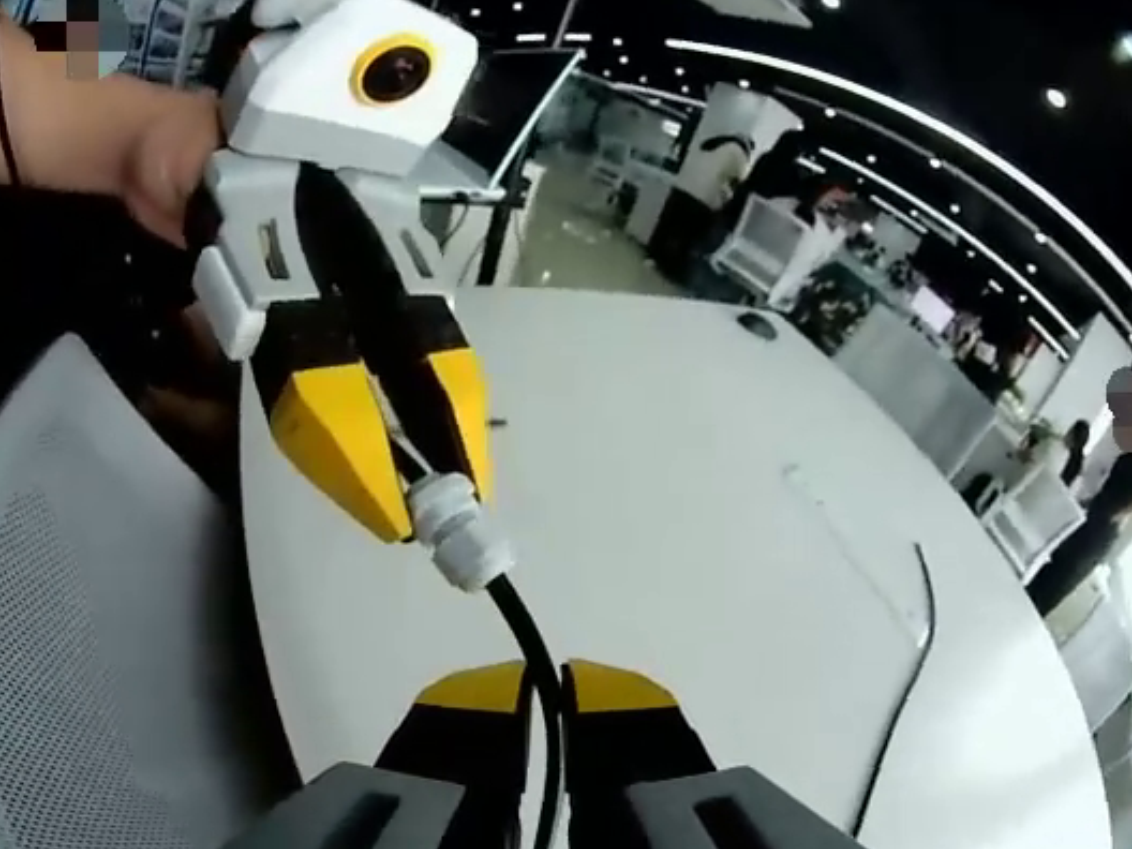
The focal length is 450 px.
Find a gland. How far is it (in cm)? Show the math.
Location: (464, 532)
Edge pixels: (424, 477), (487, 584)
Span in pixels = √((487 - 424)² + (584 - 477)²) = 124 px
Actual span ≈ 3.2 cm
Distance from the camera = focal length · actual span / span in pixels = 450 · 3.2 / 124 = 11.6 cm
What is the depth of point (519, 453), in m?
0.421
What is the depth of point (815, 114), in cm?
329.9
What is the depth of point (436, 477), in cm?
11.9
